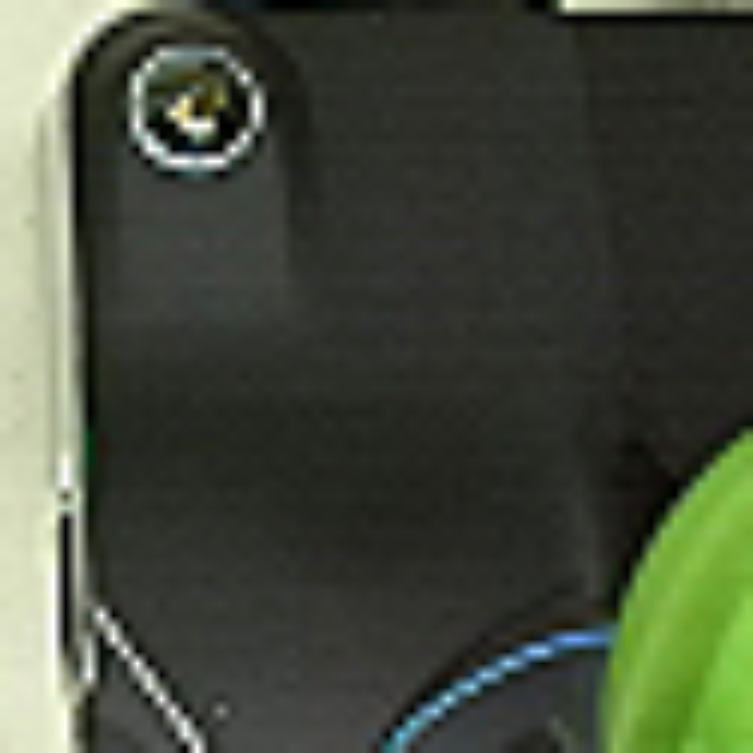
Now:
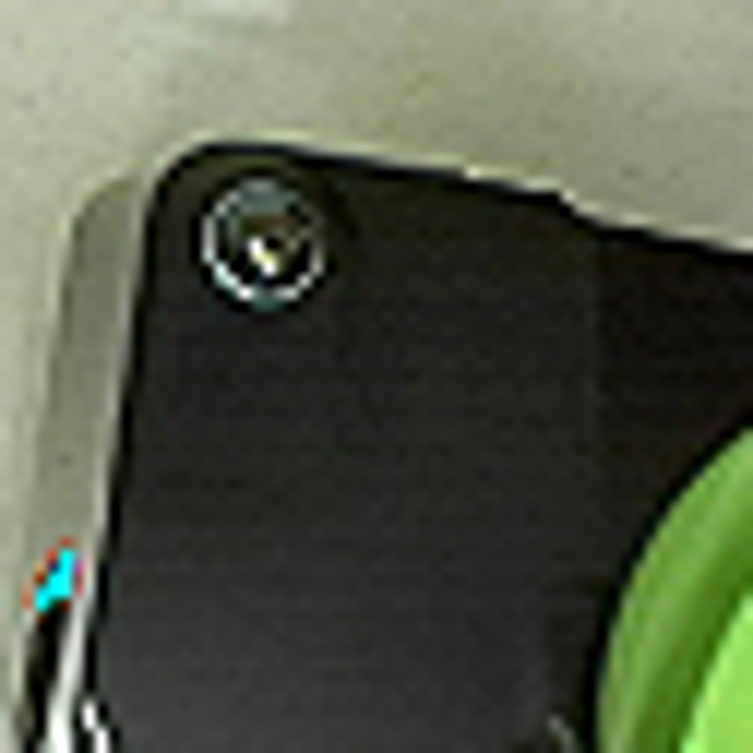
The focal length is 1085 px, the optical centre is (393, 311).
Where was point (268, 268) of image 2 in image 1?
[200, 132]
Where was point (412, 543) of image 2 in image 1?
[410, 387]
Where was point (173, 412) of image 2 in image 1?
[131, 299]
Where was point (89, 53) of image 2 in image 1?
out of view
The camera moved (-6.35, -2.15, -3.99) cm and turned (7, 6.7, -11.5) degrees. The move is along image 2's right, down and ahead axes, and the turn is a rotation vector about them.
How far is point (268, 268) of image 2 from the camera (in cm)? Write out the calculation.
In image 1: (200, 132)
Lens distortion: small
With the camera's turn undone = (200, 132) rotated by (-7, -6.7, 11.5) degrees = (98, 215)
Disparity in x = 98 - 268 = -170 px
Pixels from centre = 98 - 393 = -295 px
Depth = (focal length × move right - pixels from centre × move ahead) / disparity = (1085 × (-6.35) - (-295) × (-3.99)) / (-170) = (-6889.75 - 1177.05) / (-170) = -8066.8 / (-170) = 47.5 cm
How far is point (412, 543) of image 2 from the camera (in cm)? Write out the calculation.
In image 1: (410, 387)
Lens distortion: small
With the camera's turn undone = (410, 387) rotated by (-7, -6.7, 11.5) degrees = (253, 511)
Disparity in x = 253 - 412 = -159 px
Pixels from centre = 253 - 393 = -140 px
Depth = (focal length × move right - pixels from centre × move ahead) / disparity = (1085 × (-6.35) - (-140) × (-3.99)) / (-159) = (-6889.75 - 558.6) / (-159) = -7448.35 / (-159) = 46.8 cm
